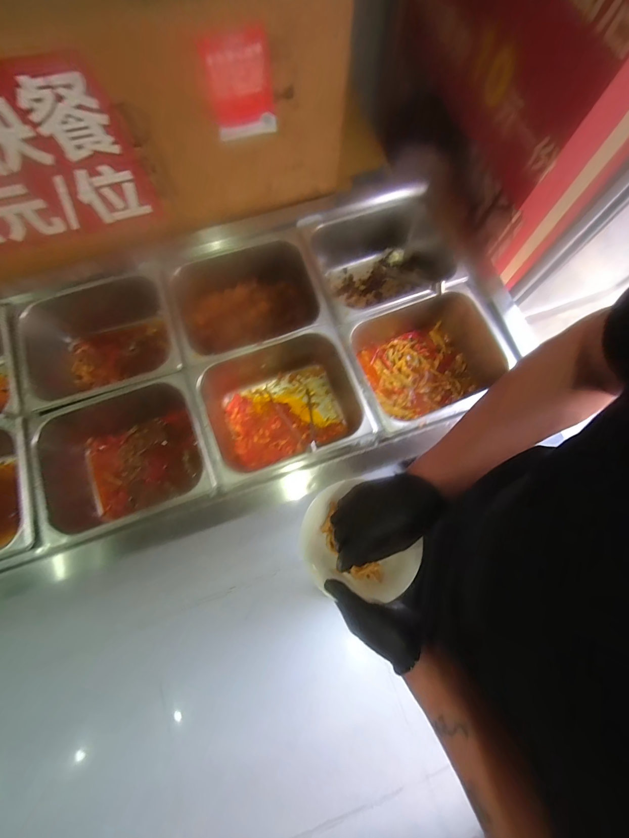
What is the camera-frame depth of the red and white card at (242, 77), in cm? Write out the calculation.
Edge pixels: (229, 32), (252, 137)
Actual span parallel to the image plane ≈ 18.2 cm
Span in pixels = √((252 - 229)² + (137 - 32)²) = 107 px
Focal length ≈ 340 px
Distance = focal length × actual span / span in pixels = 340 × 18.2 / 107 = 57.8 cm
